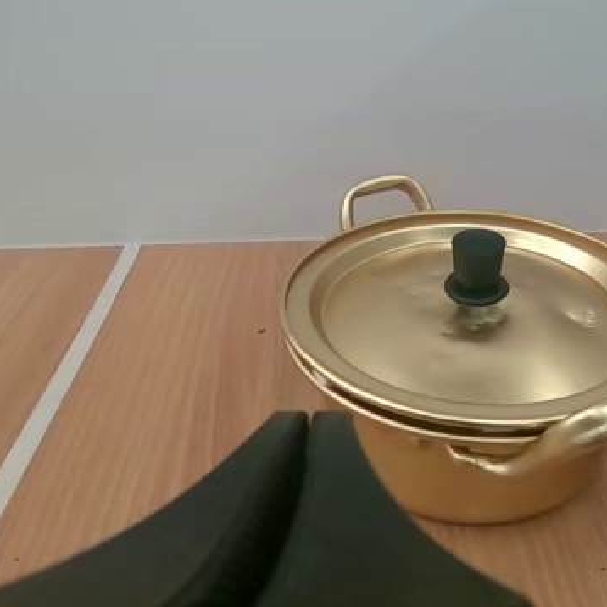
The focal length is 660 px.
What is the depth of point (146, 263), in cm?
46.7
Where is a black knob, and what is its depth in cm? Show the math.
Position in the image: (473, 263)
Edges: (475, 229), (475, 304)
Size in the image = 304 − 229 = 75 px
Real size ≈ 3.2 cm
Distance from the camera = focal length × real size ÷ size in the image = 660 × 3.2 ÷ 75 = 28.2 cm
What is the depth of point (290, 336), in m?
0.265
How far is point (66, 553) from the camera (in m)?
0.262
